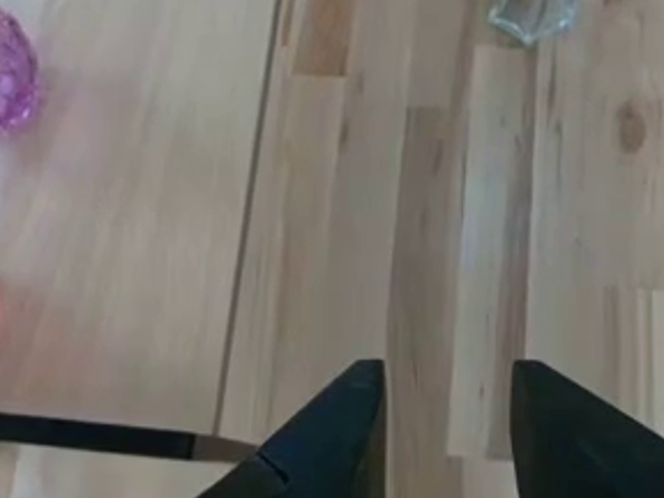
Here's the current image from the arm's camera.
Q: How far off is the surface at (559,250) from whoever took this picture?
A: 18.7 in
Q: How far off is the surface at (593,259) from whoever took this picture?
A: 18.5 in
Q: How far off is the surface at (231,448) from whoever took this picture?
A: 14.1 in
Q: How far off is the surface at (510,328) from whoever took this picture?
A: 18.3 in
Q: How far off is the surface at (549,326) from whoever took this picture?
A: 18.2 in
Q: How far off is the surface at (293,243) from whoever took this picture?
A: 19.6 in
